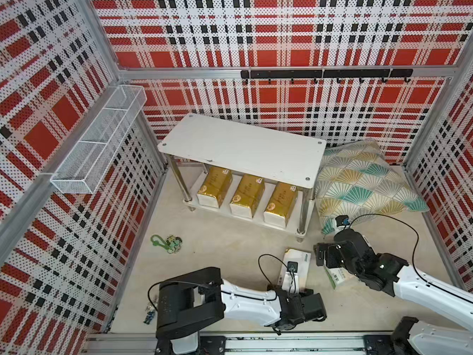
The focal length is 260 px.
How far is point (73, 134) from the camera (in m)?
0.719
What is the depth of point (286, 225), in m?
0.932
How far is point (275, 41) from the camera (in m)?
0.854
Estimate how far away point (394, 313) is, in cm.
82.1
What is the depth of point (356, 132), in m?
1.171
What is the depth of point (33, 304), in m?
0.607
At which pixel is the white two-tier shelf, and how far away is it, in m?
(265, 177), 0.743 m
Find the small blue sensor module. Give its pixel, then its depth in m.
(150, 307), 0.479 m
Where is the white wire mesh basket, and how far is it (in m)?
(81, 172), 0.694 m
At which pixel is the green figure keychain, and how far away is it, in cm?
(172, 244), 95.4 cm
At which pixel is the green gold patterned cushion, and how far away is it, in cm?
(356, 179), 95.3 cm
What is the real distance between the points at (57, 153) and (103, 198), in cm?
22.5
